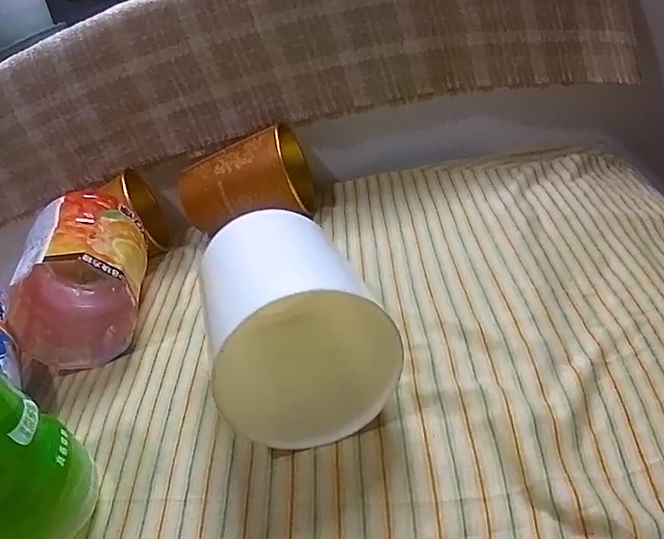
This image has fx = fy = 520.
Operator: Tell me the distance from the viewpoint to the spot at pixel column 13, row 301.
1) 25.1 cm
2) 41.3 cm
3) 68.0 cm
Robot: 1
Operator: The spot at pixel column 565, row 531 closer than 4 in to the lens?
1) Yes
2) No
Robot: 2
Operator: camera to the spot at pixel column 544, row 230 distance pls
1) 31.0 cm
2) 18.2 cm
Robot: 1
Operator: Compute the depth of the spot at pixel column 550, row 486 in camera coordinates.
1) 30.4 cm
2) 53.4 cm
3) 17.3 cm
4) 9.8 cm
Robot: 3
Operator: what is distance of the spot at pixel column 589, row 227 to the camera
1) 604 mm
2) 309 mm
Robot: 2
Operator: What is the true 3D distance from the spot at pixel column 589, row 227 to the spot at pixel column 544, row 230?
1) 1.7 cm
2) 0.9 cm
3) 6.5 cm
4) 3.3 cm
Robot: 4
